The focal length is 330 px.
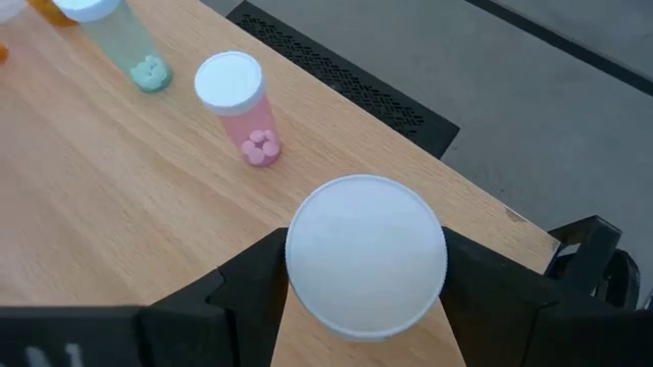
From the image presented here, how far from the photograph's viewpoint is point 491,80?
124.2 cm

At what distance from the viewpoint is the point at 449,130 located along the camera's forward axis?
2.181ft

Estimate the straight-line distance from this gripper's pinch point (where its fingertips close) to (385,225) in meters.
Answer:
0.02

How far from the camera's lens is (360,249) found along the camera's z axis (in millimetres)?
89

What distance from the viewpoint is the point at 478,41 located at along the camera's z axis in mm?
1310

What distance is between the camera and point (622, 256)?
269mm

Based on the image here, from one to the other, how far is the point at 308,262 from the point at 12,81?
23.1 cm

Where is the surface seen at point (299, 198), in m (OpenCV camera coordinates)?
(-0.017, 0.007, 0.171)

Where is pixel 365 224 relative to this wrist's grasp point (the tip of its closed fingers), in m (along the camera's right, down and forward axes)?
(-0.001, -0.008, -0.018)

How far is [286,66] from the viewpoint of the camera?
20.1 centimetres

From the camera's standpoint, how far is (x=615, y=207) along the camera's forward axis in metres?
1.06

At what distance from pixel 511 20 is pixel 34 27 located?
5.199 ft

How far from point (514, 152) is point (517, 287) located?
1231 mm

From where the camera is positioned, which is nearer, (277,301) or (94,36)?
(277,301)

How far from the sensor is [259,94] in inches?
5.00

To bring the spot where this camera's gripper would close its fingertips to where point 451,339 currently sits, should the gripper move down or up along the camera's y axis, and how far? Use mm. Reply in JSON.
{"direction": "down", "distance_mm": 51}

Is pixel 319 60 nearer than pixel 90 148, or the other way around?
pixel 90 148

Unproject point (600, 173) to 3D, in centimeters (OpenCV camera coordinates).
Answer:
(90.9, -3.9, 110.7)

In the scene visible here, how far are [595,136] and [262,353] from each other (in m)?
1.46

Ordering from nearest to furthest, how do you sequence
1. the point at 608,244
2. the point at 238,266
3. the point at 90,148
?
1. the point at 238,266
2. the point at 608,244
3. the point at 90,148

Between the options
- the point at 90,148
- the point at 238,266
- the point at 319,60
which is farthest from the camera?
the point at 319,60

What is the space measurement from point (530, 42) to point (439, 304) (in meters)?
1.52

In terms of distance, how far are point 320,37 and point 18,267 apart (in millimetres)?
1329

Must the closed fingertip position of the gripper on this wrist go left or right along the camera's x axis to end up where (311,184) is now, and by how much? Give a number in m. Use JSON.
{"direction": "left", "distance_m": 0.021}

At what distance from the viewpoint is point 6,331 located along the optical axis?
33 mm

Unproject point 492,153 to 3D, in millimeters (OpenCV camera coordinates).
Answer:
(552, -110, 1134)

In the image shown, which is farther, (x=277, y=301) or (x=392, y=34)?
(x=392, y=34)
